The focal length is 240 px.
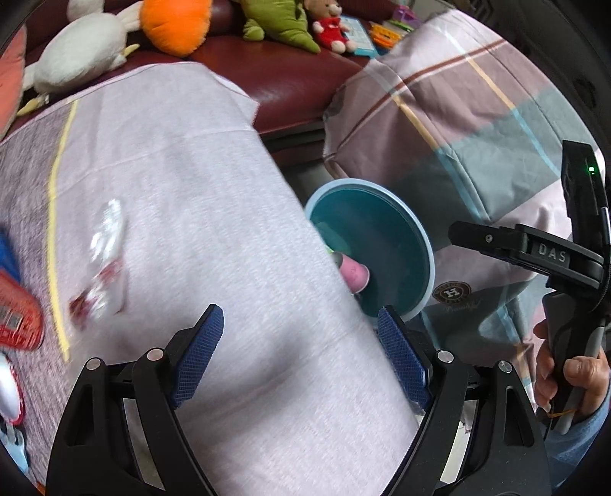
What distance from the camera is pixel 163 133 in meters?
0.217

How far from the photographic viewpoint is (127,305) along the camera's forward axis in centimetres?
14.3

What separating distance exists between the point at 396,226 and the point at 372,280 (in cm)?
14.4

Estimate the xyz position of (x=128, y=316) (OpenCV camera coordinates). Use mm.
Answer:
(-132, 53, 140)

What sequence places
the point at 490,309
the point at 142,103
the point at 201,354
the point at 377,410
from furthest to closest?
the point at 490,309, the point at 142,103, the point at 377,410, the point at 201,354

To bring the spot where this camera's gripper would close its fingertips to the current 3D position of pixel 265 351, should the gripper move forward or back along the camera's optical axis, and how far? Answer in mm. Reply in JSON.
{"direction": "forward", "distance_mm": 35}

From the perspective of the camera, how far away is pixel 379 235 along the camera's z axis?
17.56 inches

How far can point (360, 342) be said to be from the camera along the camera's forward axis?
7.56 inches

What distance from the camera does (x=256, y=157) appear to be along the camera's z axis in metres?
0.241

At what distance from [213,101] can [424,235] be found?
1.296ft

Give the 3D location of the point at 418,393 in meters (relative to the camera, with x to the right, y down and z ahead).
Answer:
(0.042, 0.052, 0.064)

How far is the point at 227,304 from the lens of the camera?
17.2 cm

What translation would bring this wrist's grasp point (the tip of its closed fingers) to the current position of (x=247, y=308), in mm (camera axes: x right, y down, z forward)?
(-40, 13, 45)

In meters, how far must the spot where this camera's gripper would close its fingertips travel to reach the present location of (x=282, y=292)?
0.061

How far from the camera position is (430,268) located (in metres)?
0.340

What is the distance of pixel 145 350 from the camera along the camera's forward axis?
0.135 meters

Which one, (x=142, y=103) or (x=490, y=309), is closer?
(x=142, y=103)

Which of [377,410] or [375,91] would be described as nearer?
[377,410]

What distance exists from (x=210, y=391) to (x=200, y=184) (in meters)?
0.181

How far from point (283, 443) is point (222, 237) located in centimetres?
17.9

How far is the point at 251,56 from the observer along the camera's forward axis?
0.500m

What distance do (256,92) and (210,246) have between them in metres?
0.432

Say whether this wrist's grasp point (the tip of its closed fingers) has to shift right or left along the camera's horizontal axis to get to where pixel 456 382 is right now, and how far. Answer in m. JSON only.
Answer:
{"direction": "right", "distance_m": 0.052}

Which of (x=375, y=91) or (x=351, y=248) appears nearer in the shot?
(x=375, y=91)

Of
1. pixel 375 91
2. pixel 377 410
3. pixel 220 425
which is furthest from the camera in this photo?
pixel 375 91

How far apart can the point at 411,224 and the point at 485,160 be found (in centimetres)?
18.5

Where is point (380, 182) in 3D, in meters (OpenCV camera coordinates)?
(0.166, -0.133, 0.445)
